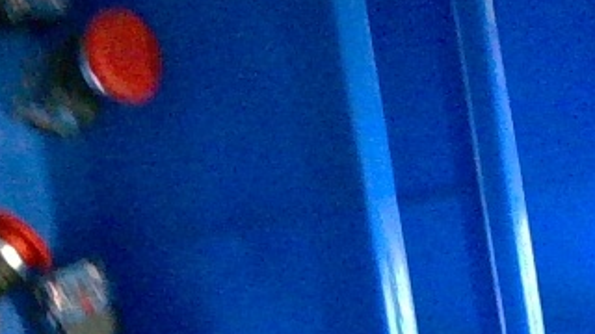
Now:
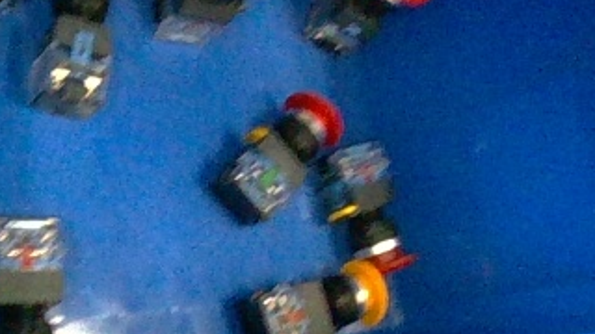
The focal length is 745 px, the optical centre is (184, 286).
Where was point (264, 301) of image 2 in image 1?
out of view
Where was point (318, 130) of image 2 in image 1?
[18, 256]
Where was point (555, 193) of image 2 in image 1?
out of view
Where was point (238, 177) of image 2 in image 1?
out of view
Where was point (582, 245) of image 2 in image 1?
out of view
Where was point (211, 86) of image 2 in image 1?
out of view
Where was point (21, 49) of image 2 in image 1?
out of view
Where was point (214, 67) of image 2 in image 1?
out of view
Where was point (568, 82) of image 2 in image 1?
[305, 230]
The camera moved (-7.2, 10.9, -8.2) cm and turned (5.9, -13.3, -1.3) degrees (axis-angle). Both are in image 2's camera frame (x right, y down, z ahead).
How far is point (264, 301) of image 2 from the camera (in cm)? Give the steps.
Same point in image 1: out of view, so can't triangulate
Depth ≈ 39.3 cm
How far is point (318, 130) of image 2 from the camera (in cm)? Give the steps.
Same point in image 1: (18, 256)
Lens distortion: small
With the camera's turn undone = (18, 256) rotated by (-5.9, 13.3, 1.3) degrees = (194, 331)
Disparity in y = 331 − 130 = 201 px
Pixels from centre = 331 − 286 = 45 px
Depth = (focal length × move down − pixels from centre × move ahead) ÷ disparity = (745 × 10.9 − 45 × (-8.2)) ÷ 201 = (8120.5 − (-369)) ÷ 201 = 8489.5 ÷ 201 = 42.2 cm
